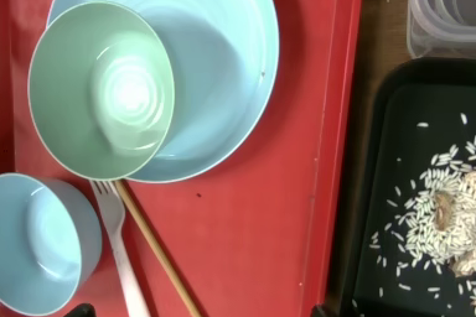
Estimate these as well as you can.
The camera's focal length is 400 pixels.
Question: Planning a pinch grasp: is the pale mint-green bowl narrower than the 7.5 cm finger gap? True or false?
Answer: False.

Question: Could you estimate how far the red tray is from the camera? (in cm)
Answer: 29.8

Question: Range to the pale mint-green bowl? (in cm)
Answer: 31.9

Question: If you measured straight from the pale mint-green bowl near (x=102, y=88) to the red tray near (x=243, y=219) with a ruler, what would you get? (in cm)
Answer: 15.2

